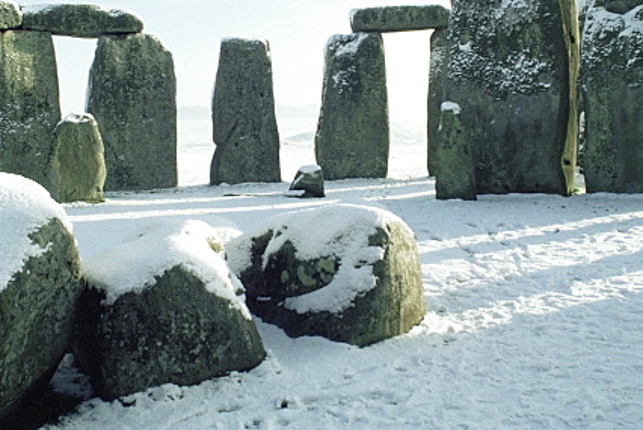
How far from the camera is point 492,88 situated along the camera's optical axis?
847cm

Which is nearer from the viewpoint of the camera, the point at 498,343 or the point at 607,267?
the point at 498,343

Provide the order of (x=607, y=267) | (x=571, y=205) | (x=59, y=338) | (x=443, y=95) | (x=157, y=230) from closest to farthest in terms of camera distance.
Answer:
1. (x=59, y=338)
2. (x=157, y=230)
3. (x=607, y=267)
4. (x=571, y=205)
5. (x=443, y=95)

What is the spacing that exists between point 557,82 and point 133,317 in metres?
6.46

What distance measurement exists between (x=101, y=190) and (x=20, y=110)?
9.61 feet

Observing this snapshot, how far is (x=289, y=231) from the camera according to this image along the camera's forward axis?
3.88 m

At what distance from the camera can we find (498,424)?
8.86ft

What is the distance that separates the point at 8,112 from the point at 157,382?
813 cm

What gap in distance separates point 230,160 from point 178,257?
28.1 feet

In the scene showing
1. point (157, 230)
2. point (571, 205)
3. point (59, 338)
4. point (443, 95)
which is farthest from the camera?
point (443, 95)

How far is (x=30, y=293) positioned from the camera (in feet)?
8.10

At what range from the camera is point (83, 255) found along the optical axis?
3.42m

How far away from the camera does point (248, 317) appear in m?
3.25

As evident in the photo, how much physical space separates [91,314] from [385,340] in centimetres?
143

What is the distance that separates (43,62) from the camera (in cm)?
1021

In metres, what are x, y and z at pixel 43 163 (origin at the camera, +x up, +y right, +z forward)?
(0.73, -3.97, 10.12)

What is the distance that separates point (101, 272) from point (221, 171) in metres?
8.55

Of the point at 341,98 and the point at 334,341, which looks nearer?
the point at 334,341

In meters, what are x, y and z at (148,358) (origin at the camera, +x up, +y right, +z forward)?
(-0.57, -0.70, 2.95)

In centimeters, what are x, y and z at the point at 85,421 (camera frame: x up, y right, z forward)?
(-76, -88, 273)

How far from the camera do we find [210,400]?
290 cm

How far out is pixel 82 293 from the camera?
3027 mm

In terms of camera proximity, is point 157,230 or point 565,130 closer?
point 157,230
